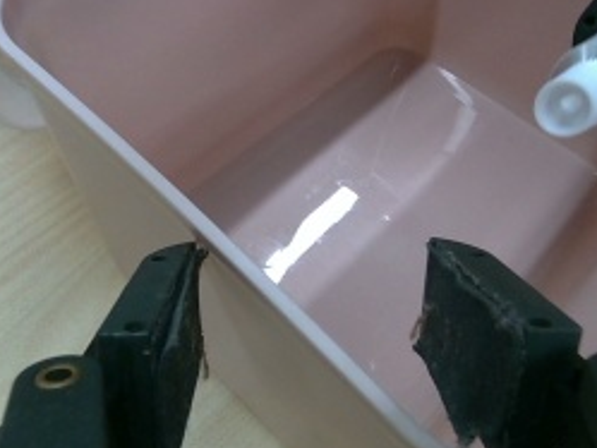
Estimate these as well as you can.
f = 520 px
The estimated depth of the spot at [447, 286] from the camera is 93 millimetres.
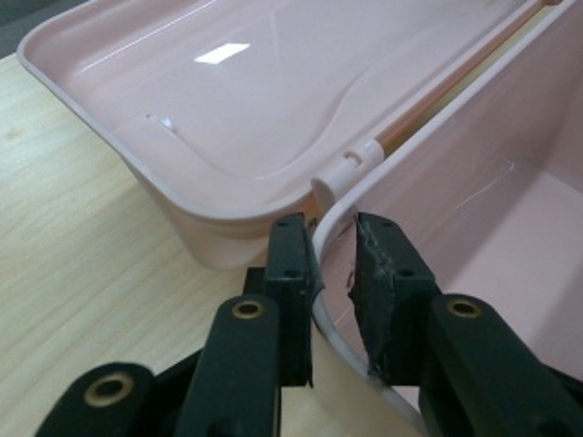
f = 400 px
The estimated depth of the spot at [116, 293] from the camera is 217 millimetres.
